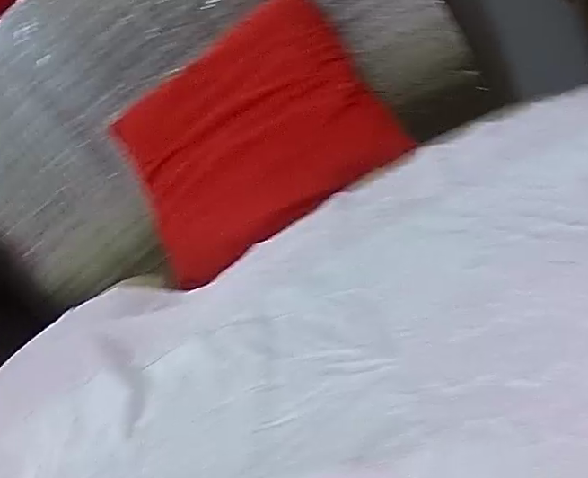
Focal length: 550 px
Measured from the camera, the point at x=549, y=447 is 209 mm away.
Measured from the camera, the point at x=167, y=6 is 914 mm away.
Measured from the camera, the point at x=88, y=22 is 912 mm away.
Measured from the camera, the point at x=512, y=167 is 462 mm away.
Measured from the camera, the point at x=172, y=303 is 703 mm away.
Measured from the camera, the point at x=286, y=380 is 379 mm away.
